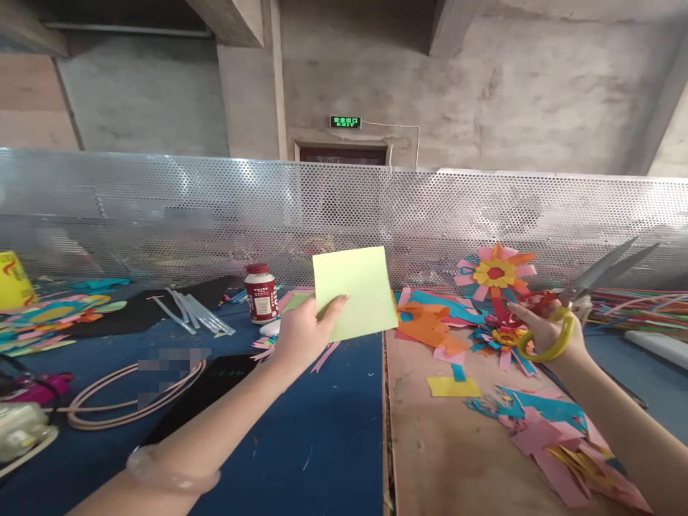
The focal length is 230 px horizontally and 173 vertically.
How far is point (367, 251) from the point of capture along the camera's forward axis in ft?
0.962

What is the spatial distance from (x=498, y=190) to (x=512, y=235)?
0.180m

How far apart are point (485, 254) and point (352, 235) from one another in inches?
17.47

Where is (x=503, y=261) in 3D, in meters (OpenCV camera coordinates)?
(0.230, 0.006, 0.294)

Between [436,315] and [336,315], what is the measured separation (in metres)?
0.306

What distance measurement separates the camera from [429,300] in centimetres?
61.9

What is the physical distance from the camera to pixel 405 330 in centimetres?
47.8

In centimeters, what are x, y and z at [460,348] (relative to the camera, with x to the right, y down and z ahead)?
(22.6, 23.4, 41.0)

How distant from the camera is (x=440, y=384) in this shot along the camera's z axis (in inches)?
12.80

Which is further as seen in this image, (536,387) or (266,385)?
(536,387)

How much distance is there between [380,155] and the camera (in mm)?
2450

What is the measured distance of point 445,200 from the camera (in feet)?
1.986

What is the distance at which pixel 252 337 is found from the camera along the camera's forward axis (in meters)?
0.481

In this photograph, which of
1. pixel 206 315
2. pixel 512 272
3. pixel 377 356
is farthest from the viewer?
pixel 206 315

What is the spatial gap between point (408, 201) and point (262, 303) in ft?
1.674

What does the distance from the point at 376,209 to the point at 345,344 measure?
480 mm

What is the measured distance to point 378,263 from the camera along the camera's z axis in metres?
0.302

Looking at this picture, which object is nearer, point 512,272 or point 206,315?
point 512,272

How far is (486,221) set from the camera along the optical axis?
0.609 m

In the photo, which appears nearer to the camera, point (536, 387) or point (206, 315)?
point (536, 387)

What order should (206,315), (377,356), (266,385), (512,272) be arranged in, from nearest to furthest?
(266,385) → (512,272) → (377,356) → (206,315)

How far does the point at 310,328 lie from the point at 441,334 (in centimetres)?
32.6

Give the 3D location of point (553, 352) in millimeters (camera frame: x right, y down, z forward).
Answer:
(249, 151, 235)
